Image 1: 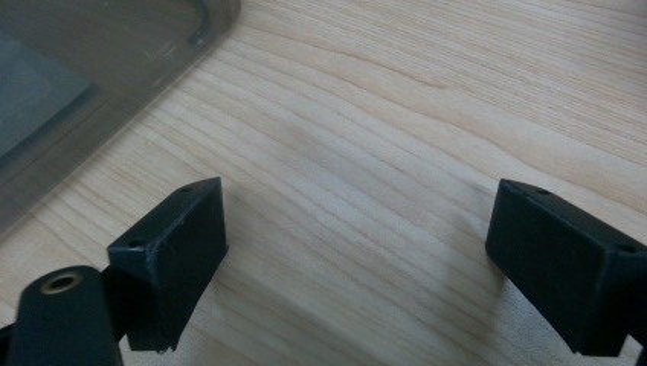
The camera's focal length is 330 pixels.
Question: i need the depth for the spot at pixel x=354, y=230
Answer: ~10.3 cm.

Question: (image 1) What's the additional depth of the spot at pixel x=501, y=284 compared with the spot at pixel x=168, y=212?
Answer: ~2.5 cm.

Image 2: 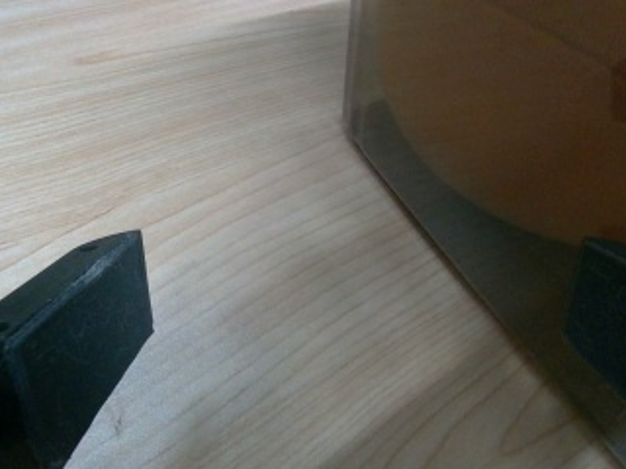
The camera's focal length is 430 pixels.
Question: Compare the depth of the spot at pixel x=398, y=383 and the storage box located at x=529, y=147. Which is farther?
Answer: The spot at pixel x=398, y=383.

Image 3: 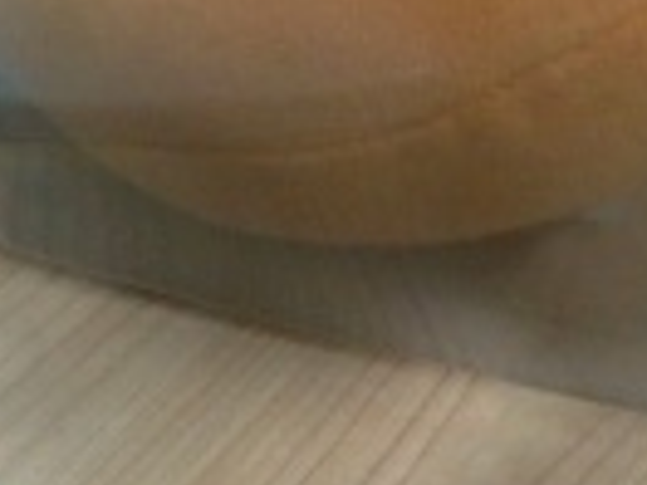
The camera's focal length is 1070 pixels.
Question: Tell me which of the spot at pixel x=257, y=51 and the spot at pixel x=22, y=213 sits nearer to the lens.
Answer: The spot at pixel x=257, y=51.

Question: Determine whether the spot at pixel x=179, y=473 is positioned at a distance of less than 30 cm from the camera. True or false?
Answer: True.

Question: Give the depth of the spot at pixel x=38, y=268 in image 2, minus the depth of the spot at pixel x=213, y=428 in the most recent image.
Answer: -2.5 cm.

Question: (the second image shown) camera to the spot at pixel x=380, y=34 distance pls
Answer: ~14.5 cm.

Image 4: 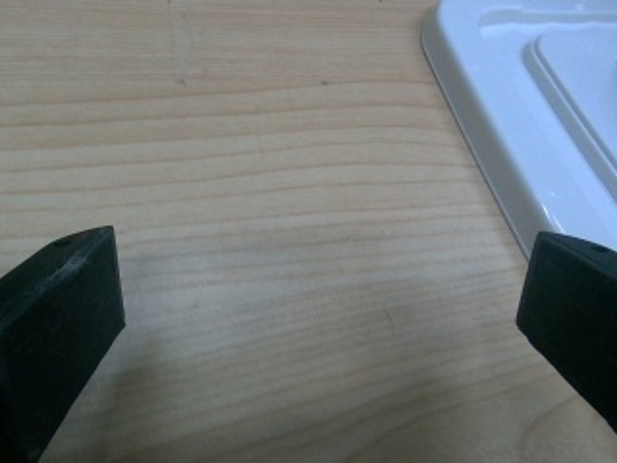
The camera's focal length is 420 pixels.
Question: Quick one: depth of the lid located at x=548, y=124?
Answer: ~16.3 cm.

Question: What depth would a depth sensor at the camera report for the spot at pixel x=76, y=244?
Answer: ~7.5 cm.

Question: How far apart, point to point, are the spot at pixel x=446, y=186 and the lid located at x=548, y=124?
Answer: ~5.4 cm.

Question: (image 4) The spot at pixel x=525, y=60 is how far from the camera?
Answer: ~18.7 cm.

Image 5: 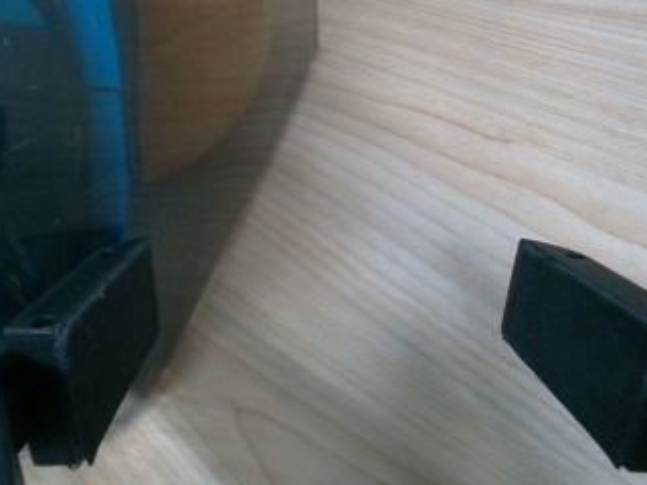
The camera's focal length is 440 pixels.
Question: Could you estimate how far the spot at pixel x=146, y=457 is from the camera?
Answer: ~12.3 cm.

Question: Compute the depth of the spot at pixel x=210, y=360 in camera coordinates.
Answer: ~13.5 cm.

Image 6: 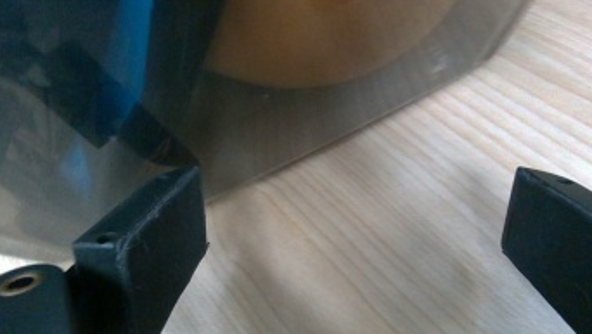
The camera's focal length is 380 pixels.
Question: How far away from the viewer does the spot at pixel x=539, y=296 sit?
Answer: ~10.4 cm.

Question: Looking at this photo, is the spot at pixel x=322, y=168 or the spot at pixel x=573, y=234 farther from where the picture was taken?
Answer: The spot at pixel x=322, y=168.

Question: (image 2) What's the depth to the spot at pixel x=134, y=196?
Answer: ~15.7 cm.

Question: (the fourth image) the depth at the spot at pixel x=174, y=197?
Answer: ~12.8 cm.

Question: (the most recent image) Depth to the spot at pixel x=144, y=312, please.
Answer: ~6.9 cm.

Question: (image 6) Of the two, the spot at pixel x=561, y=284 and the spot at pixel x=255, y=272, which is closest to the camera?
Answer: The spot at pixel x=561, y=284.

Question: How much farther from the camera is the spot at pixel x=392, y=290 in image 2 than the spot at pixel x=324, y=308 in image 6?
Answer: 3.5 cm.

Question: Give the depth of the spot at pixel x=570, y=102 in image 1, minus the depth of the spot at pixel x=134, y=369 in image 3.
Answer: -3.9 cm.

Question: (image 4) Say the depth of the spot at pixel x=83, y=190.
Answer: ~12.5 cm.

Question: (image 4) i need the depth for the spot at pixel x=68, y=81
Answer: ~14.8 cm.

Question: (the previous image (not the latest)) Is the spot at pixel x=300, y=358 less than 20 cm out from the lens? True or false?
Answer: True.

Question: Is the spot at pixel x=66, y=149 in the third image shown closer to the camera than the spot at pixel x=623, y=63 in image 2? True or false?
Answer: False.

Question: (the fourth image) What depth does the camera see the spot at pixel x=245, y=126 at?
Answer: ~14.7 cm.

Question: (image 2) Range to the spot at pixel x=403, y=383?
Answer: ~12.6 cm.

